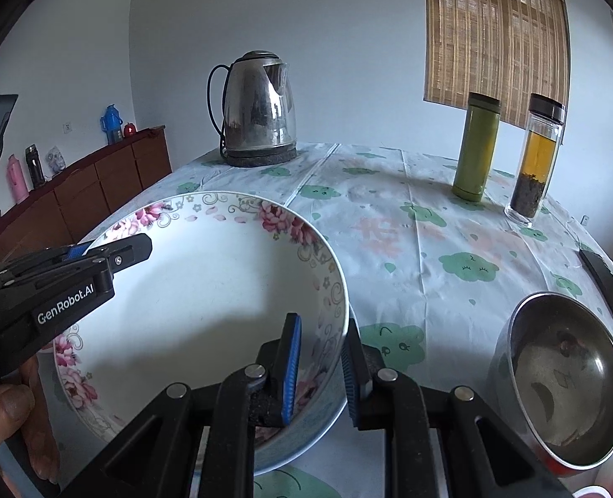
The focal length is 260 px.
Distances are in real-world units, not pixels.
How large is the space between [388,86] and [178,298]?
1.71 metres

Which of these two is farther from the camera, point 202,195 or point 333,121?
point 333,121

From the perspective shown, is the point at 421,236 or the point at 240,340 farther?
the point at 421,236

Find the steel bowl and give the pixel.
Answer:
[566, 379]

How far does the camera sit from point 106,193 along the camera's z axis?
4.864 feet

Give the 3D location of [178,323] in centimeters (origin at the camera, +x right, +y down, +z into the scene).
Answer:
(-8.5, 4.8, 14.9)

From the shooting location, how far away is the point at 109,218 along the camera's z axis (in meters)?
0.35

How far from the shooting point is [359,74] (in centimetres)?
133.9

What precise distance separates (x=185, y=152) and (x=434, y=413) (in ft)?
8.06

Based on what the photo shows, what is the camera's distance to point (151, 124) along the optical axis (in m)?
1.92

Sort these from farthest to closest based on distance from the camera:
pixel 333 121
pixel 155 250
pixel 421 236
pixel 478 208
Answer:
pixel 333 121, pixel 478 208, pixel 421 236, pixel 155 250

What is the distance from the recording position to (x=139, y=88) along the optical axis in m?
1.71

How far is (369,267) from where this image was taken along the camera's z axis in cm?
23.5

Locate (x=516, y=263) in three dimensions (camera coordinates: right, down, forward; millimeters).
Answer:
(249, 15, 229)

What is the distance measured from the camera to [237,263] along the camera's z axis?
0.564 feet

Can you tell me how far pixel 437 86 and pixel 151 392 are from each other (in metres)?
1.88

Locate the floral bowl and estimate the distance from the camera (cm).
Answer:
(198, 295), 16.1 cm

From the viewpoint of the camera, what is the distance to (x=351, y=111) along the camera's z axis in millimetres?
1501

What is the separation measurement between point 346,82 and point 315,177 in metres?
1.38
